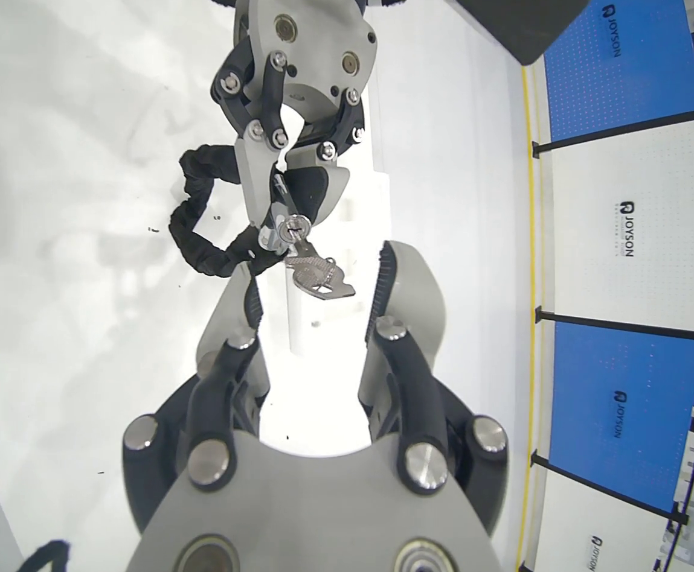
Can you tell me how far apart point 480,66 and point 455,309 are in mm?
1740

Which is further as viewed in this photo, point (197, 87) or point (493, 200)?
point (493, 200)

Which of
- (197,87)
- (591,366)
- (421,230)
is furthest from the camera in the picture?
(591,366)

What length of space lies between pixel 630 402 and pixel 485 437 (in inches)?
139.61

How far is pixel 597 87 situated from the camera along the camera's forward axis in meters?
2.20

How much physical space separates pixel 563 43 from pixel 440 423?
3606 millimetres

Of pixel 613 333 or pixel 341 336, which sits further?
pixel 613 333

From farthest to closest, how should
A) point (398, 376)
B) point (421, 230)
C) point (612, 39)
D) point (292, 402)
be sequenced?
point (612, 39)
point (421, 230)
point (292, 402)
point (398, 376)

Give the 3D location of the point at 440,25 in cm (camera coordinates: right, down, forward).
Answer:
(57.7, -159.6, 161.6)

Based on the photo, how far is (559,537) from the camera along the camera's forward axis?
9.744ft

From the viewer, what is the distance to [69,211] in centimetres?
28.4

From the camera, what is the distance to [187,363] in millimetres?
383

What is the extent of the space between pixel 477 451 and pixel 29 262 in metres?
0.42

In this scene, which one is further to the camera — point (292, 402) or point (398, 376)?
point (292, 402)

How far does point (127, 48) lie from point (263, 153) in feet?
1.11

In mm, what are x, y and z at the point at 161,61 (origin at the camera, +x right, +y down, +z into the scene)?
(-234, -283, 315)

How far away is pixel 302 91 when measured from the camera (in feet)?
0.47

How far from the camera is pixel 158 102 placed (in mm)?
321

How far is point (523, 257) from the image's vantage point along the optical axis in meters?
2.56

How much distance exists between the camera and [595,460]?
2.70 meters

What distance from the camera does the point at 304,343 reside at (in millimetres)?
457

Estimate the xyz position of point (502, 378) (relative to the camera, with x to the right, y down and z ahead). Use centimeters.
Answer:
(124.9, 75.2, 242.0)

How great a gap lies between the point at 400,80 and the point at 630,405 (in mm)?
3206
